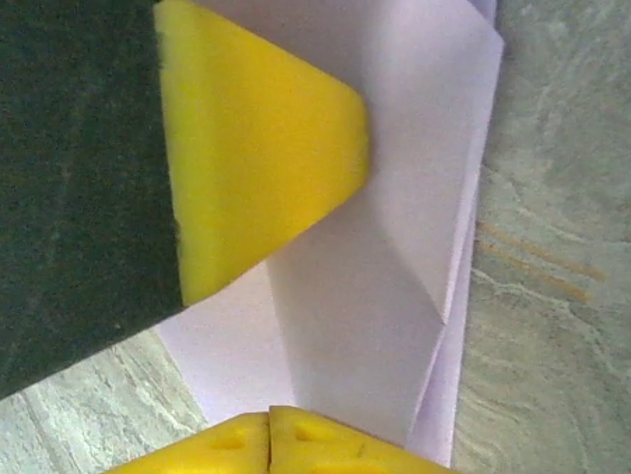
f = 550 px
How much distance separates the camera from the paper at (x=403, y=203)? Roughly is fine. About 9 centimeters.
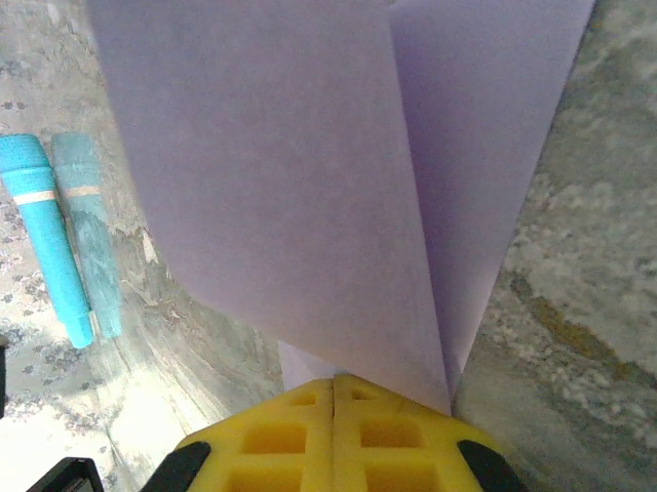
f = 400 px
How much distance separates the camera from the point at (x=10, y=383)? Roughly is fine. About 60 centimeters.
